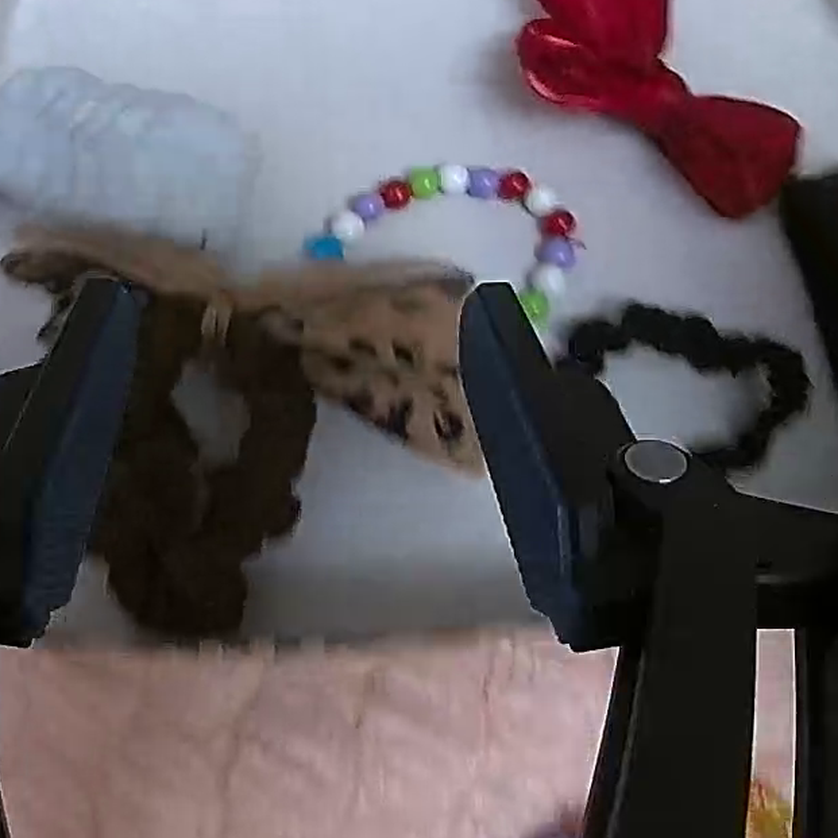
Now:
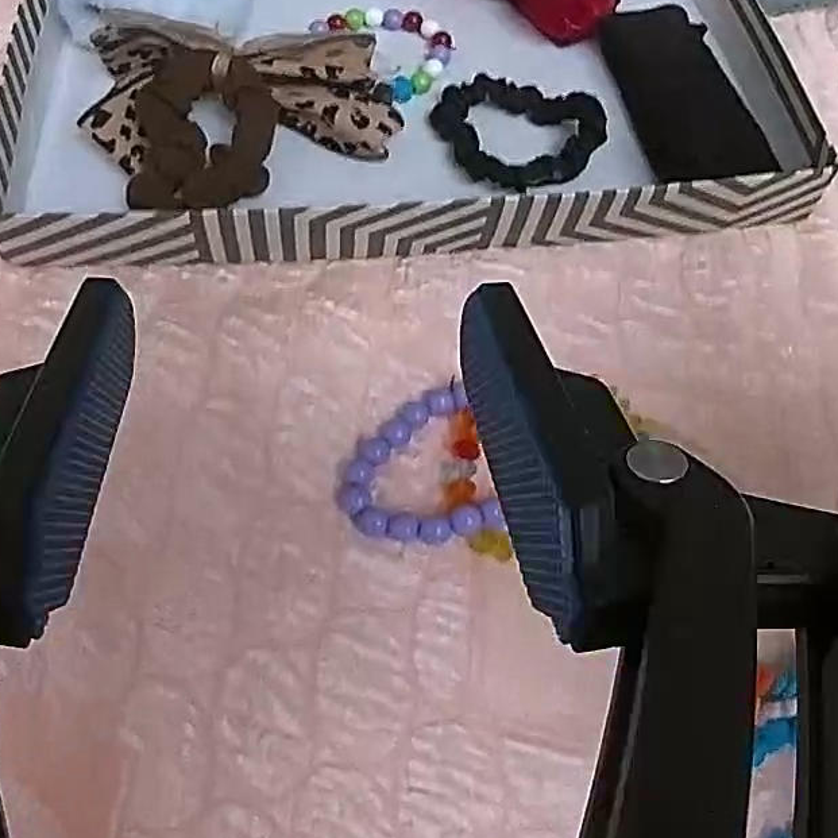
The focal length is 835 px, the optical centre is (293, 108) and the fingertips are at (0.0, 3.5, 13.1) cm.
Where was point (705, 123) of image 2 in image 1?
out of view
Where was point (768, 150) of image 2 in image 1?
out of view
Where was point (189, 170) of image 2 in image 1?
[168, 538]
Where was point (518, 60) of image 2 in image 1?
[674, 256]
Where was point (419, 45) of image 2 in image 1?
[525, 230]
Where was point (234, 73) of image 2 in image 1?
[238, 335]
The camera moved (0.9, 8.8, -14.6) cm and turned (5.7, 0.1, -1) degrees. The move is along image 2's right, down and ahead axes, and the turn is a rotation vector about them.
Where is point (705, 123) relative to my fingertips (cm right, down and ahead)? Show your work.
Same point in image 1: out of view, so can't triangulate
Depth by eye: about 30.4 cm
Right of the camera: about 16.4 cm
Down from the camera: about 0.6 cm
From the fingertips = (right, down, depth) - fingertips = (16.4, 0.6, 30.4) - (0.0, 3.5, 13.1) = (16.4, -2.9, 17.3) cm
Would the fingertips close on that exact spot? no
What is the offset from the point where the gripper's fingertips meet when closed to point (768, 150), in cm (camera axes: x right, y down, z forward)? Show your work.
Same point in image 1: out of view, so can't triangulate
Depth by eye: about 29.4 cm
Right of the camera: about 18.9 cm
Down from the camera: about 1.7 cm
From the fingertips = (right, down, depth) - fingertips = (18.9, 1.7, 29.4) - (0.0, 3.5, 13.1) = (18.9, -1.8, 16.3) cm
Would the fingertips close on that exact spot? no
